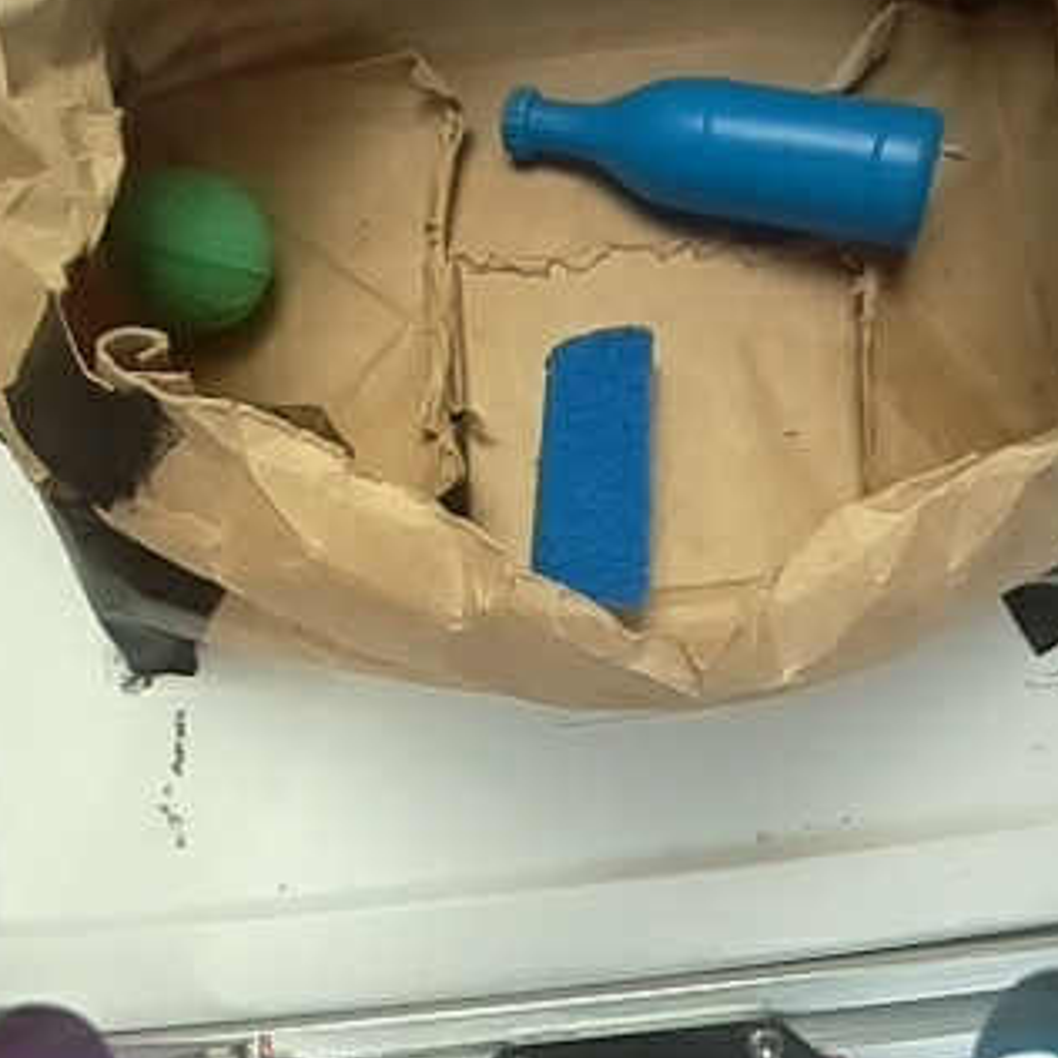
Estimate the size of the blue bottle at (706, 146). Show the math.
Physical size ≈ 10.9 cm
Edge pixels: (502, 115), (929, 181)
Size in pixels = √((929 - 502)² + (181 - 115)²) = 432 px
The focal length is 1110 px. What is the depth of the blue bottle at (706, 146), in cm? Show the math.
Depth = focal length · physical size / size in pixels = 1110 · 10.9 / 432 = 28.0 cm
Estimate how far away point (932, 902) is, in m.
0.28
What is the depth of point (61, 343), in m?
0.17
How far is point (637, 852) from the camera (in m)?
0.28
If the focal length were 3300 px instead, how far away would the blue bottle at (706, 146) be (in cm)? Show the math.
Depth = focal length · physical size / size in pixels = 3300 · 10.9 / 432 = 83.3 cm
